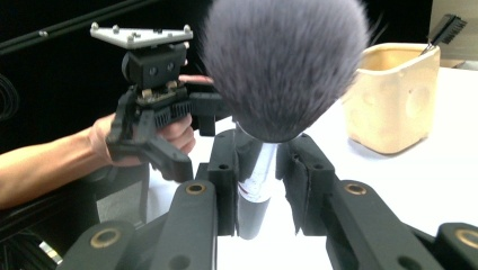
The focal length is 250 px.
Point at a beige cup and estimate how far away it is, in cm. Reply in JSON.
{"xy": [389, 97], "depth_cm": 25.1}
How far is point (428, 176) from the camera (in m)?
0.251
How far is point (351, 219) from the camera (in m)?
0.060
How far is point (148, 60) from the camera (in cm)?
21.5
